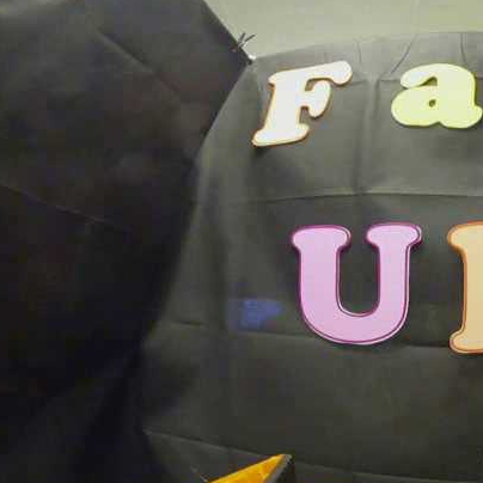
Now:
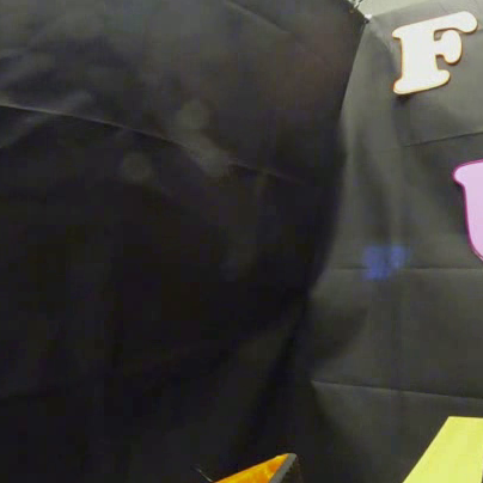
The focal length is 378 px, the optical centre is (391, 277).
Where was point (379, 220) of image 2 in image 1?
[218, 277]
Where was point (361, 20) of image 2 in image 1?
[243, 61]
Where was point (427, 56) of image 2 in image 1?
[292, 107]
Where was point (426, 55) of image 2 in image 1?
[292, 106]
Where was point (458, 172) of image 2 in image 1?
[296, 236]
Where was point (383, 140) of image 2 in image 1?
[233, 193]
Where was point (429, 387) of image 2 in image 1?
[257, 448]
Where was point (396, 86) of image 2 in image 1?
[255, 137]
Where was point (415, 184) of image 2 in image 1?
[257, 243]
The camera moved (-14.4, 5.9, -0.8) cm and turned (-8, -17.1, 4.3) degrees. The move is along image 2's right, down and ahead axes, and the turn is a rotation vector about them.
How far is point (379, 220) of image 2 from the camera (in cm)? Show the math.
Match in image 1: (218, 277)
Lens distortion: too large to triangulate
Estimated depth ≈ 100.7 cm
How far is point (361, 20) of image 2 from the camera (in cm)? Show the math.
Match in image 1: (243, 61)
Lens distortion: too large to triangulate
Estimated depth ≈ 96.2 cm
